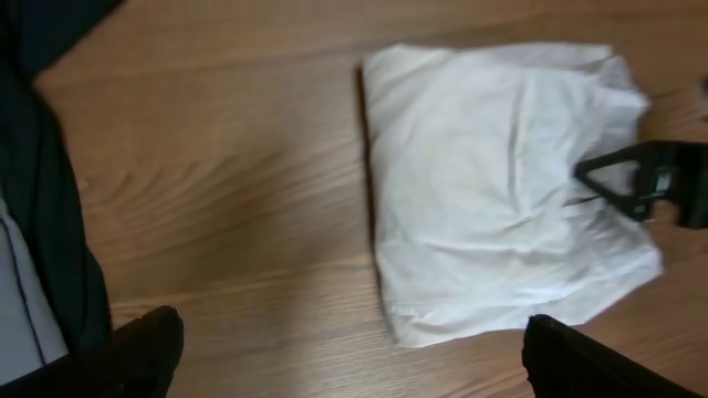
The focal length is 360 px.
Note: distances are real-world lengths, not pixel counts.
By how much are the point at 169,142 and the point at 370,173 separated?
0.196m

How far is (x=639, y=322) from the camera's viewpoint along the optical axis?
1.375 ft

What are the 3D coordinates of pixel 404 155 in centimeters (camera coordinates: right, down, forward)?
(4.3, -4.0, 32.0)

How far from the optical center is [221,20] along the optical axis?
1.117 ft

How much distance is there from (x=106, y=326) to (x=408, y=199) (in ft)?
1.017

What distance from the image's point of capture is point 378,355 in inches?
15.08

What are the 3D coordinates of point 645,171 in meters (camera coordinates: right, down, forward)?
(0.229, -0.022, 0.281)

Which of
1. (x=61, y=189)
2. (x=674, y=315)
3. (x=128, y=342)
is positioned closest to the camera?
(x=128, y=342)

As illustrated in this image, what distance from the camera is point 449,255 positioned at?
333 millimetres

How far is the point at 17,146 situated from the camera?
0.998ft

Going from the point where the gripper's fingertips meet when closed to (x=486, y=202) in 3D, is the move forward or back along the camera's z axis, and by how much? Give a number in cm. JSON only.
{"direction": "forward", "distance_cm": 23.6}

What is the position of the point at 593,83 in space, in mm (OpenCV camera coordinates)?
(227, -112, 340)

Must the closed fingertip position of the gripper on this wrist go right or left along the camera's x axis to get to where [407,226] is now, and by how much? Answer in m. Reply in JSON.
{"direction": "right", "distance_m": 0.048}

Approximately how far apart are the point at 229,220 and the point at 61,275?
15.1cm

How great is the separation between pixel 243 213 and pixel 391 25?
239 millimetres

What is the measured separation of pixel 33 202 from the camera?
0.309 metres

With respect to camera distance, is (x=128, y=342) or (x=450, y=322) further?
(x=450, y=322)

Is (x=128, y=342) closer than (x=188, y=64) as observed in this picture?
Yes

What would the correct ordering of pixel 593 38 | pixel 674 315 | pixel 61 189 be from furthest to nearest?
pixel 674 315, pixel 593 38, pixel 61 189

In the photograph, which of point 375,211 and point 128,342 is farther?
point 375,211

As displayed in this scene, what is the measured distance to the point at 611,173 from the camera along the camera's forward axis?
0.331 metres

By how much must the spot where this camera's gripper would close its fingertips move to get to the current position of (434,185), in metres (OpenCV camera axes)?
(0.071, -0.047, 0.229)

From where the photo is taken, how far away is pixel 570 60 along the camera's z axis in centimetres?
36.4

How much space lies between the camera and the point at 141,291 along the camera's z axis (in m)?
0.348

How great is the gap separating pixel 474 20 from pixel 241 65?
0.241 meters

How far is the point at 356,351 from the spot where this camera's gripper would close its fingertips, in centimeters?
31.1

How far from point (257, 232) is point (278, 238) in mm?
21
